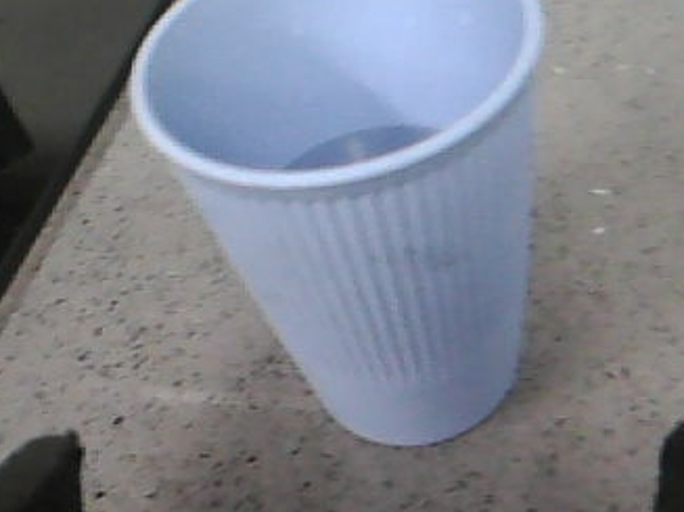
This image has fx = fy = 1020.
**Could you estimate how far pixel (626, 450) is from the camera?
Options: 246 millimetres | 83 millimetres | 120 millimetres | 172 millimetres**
246 millimetres

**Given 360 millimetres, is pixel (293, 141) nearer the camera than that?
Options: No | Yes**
Yes

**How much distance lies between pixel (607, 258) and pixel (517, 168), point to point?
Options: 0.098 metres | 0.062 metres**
0.098 metres

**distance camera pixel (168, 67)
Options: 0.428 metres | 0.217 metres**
0.217 metres

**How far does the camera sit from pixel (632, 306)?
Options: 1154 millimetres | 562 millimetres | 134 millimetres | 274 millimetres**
274 millimetres

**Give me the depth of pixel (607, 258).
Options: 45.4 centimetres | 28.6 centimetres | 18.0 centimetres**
28.6 centimetres

